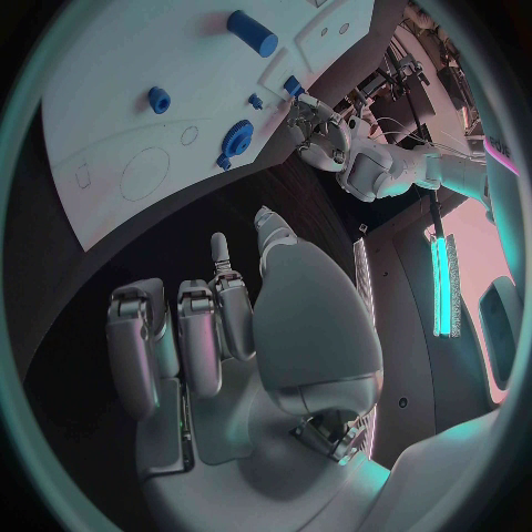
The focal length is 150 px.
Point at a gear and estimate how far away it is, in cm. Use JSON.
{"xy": [235, 136], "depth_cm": 19.7}
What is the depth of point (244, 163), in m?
0.347
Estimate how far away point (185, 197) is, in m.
0.266
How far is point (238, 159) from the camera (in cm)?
30.1
